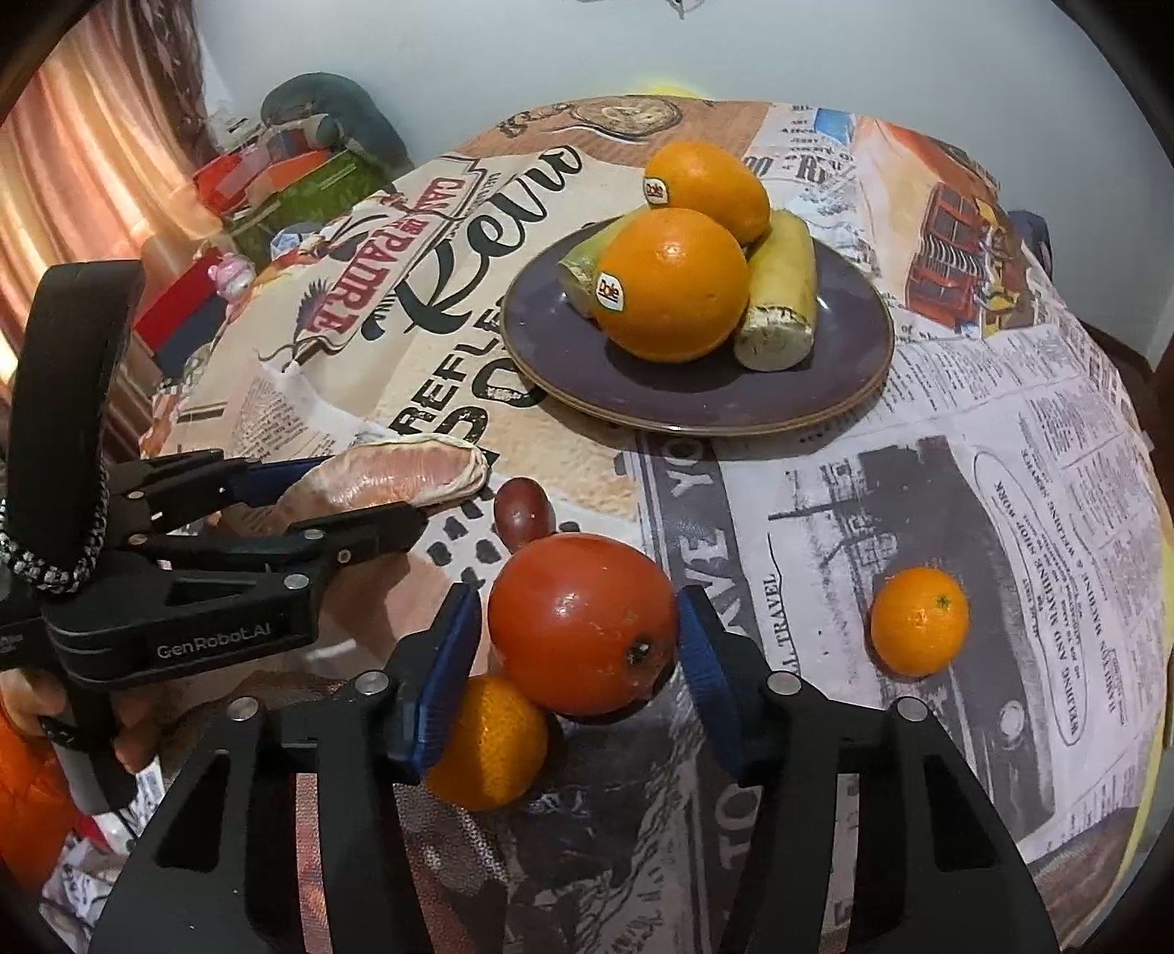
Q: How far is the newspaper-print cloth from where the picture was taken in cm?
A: 14.7 cm
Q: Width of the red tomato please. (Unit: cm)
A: 4.7 cm
